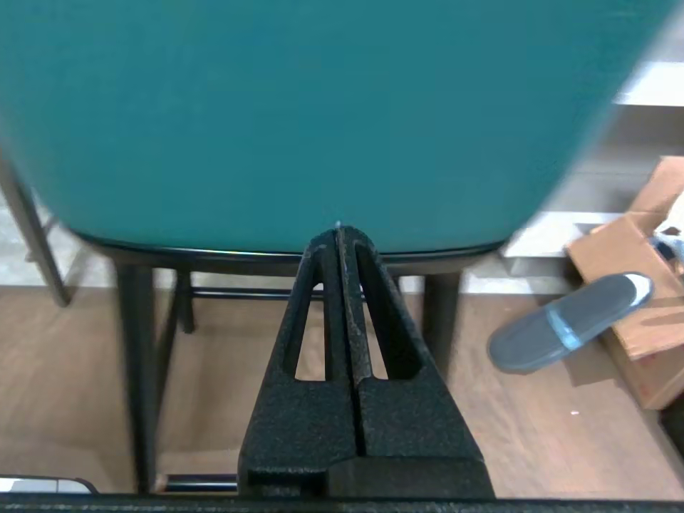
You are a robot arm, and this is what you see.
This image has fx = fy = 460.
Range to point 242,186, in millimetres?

243 mm.

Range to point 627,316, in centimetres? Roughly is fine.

87 cm.

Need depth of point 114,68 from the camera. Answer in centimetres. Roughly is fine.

19 cm.

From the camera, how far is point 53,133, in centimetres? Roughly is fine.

22 cm.

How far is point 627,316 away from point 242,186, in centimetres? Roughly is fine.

85 cm.

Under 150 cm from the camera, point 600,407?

Yes.

